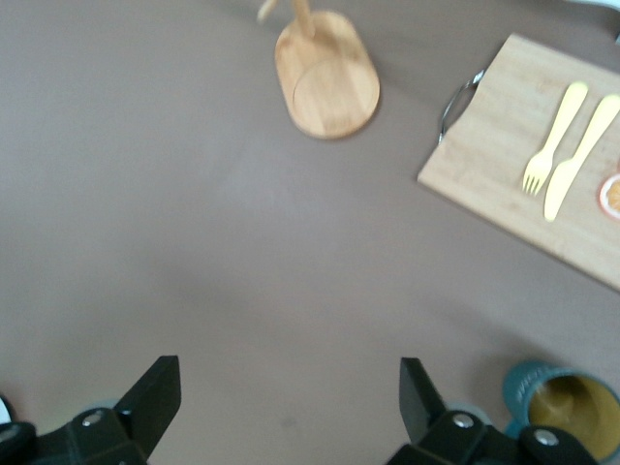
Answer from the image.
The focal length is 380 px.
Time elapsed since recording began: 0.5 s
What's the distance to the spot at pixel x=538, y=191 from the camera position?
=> Depth: 45.7cm.
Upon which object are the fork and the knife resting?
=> On the wooden board
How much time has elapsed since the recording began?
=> 0.5 s
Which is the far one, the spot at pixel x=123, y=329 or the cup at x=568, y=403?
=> The spot at pixel x=123, y=329 is further away.
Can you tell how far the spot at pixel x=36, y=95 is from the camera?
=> It's 69.5cm away.
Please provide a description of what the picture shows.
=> A black two-fingered gripper is positioned above a grey surface that holds a rectangular wooden board with a pale yellow fork and knife on it, a small rounded wooden item, and a teal cup lying on its side.
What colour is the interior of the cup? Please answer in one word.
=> Yellow
